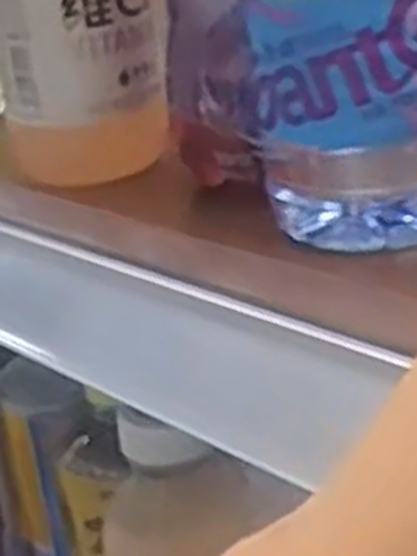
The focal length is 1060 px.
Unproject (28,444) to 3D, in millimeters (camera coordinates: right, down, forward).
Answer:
(-94, 87, 559)

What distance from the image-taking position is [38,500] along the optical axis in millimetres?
582

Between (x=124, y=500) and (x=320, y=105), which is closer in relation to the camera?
(x=320, y=105)

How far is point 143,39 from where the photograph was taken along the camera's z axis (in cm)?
42.3

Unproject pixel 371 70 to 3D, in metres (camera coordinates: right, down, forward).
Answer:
(0.047, -0.060, 0.304)

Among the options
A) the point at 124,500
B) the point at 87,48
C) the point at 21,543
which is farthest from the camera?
the point at 21,543

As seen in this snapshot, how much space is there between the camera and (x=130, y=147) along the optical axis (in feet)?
1.442

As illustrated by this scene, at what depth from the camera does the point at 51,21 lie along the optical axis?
15.70 inches

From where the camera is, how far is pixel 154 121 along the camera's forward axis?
0.440 meters

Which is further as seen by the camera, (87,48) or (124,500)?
(124,500)

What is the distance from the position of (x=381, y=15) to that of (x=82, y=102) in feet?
0.490

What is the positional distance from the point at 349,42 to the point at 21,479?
358 mm

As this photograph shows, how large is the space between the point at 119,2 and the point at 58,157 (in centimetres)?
6.7

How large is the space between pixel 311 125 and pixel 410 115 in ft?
0.101

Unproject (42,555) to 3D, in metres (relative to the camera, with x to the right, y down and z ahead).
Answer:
(-0.092, 0.154, 0.598)

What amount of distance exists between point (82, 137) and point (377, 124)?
0.148m

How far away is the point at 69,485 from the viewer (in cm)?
53.5

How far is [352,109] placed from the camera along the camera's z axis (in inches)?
12.26

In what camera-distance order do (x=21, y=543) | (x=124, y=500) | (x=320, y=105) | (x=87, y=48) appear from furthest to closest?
(x=21, y=543) > (x=124, y=500) > (x=87, y=48) > (x=320, y=105)

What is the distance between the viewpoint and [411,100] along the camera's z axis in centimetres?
30.8

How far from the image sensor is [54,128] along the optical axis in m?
0.415

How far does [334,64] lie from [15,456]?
0.342 metres
